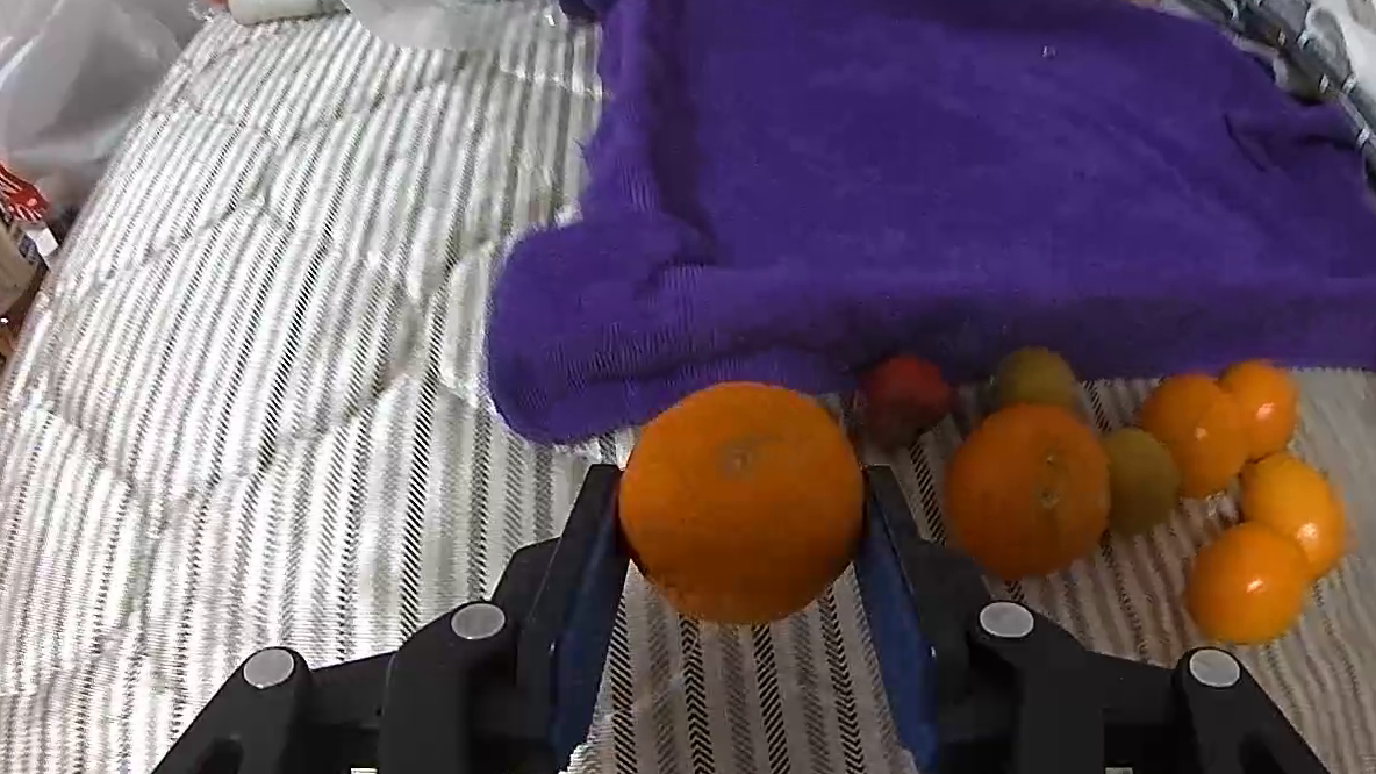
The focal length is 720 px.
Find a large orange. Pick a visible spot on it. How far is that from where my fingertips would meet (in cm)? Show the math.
Where the fingertips would meet: pixel (739, 491), depth ≈ 13.1 cm
Large orange: pixel (735, 468), depth ≈ 10.0 cm
Ahead = object depth - fingertip depth = 10.0 - 13.1 = -3.1 cm
Right of the fingertips ≈ -0.1 cm
Down from the fingertips ≈ -1.1 cm
Straight-line distance = √(ahead² + right² + down²) = √((-3.1)² + (-0.1)² + (-1.1)²) = 3.3 cm
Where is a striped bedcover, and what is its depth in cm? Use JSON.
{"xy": [264, 335], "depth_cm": 17.9}
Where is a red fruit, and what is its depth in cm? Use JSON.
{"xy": [903, 399], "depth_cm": 16.8}
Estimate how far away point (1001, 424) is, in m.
0.154
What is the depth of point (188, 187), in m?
0.212
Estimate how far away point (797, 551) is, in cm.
9.8
